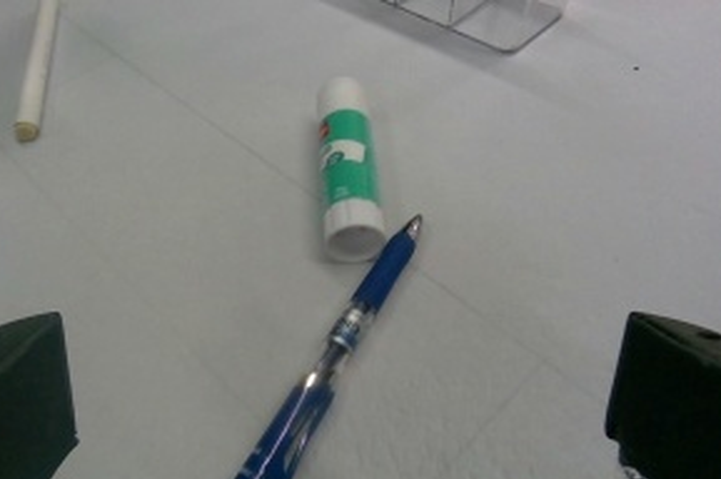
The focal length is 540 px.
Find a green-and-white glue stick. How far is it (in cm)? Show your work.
Location: (348, 170)
Endpoints: (320, 171), (375, 167)
Apparent size = sqrt((375 - 320)^2 + (171 - 167)^2) = 55 px
Actual size: about 2.4 cm
Distance = focal length * actual size / apparent size = 540 * 2.4 / 55 = 23.6 cm
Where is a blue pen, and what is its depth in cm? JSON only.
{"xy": [323, 375], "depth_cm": 19.7}
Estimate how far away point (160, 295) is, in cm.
23.4
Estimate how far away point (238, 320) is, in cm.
22.4
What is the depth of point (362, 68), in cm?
31.1
